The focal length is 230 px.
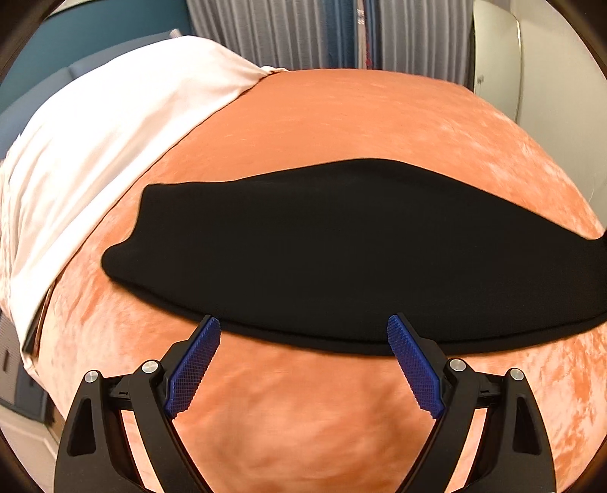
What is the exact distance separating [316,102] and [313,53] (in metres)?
1.429

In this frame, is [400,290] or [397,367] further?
[400,290]

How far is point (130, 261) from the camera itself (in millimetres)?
228

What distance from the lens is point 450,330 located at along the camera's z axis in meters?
0.153

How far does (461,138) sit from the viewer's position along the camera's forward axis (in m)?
0.388

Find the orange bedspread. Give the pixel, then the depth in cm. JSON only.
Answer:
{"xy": [341, 113], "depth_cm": 49.1}

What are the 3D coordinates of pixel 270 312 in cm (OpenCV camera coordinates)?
(-2.6, 4.6, 18.2)

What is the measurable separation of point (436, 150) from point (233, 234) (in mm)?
378

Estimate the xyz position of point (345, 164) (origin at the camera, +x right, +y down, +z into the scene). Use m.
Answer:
(0.054, -0.114, 0.279)

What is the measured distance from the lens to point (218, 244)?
229mm

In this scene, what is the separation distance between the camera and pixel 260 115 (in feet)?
1.778

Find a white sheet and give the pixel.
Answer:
[95,151]

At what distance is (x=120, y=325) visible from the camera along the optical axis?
0.191 meters

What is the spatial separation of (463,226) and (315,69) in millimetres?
1397

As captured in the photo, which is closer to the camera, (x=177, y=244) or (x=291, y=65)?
(x=177, y=244)

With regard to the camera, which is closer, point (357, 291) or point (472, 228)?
point (357, 291)

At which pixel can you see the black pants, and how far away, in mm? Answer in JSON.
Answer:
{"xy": [323, 247], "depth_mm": 214}

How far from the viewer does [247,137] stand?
0.448 metres

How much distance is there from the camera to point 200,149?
1.476ft

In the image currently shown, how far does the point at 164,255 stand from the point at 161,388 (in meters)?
0.204
